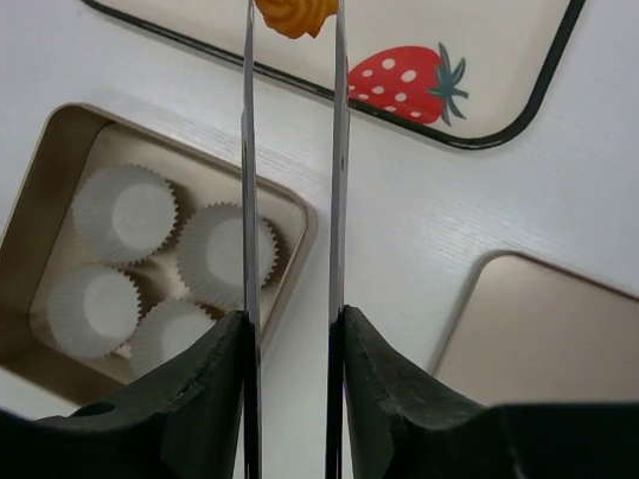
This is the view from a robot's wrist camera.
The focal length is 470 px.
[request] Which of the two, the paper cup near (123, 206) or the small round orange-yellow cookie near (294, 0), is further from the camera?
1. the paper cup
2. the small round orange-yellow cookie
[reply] 1. the paper cup
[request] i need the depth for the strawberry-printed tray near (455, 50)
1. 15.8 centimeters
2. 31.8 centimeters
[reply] 2. 31.8 centimeters
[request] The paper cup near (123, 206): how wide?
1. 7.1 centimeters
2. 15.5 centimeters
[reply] 1. 7.1 centimeters
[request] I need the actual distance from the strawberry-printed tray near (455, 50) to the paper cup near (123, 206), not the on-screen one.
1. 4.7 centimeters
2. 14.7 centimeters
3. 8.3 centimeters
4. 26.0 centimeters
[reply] 4. 26.0 centimeters
